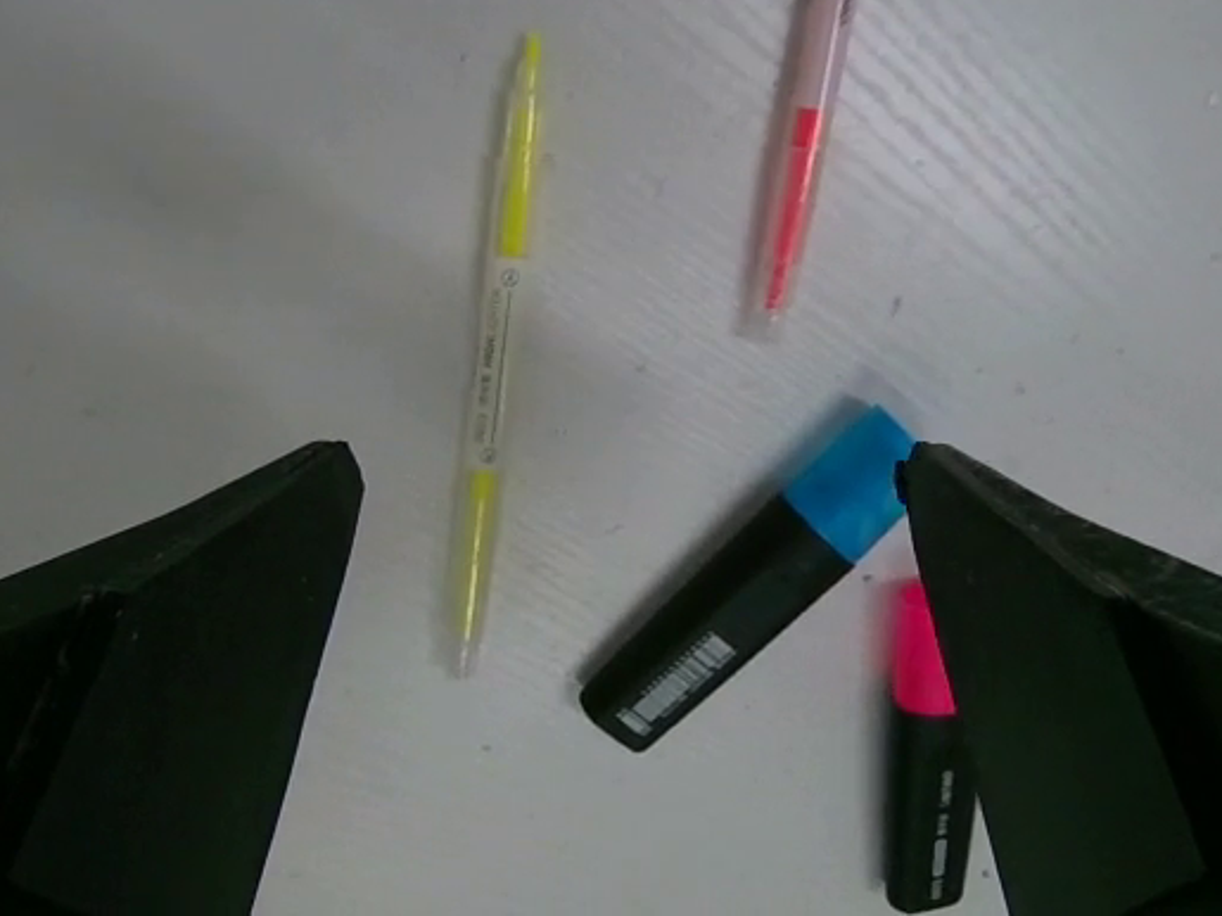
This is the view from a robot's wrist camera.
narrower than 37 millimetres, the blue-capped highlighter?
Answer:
yes
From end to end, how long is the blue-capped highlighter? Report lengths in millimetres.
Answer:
Around 103 millimetres, longest side.
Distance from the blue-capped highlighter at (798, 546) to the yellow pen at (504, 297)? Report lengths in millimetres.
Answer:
About 90 millimetres apart.
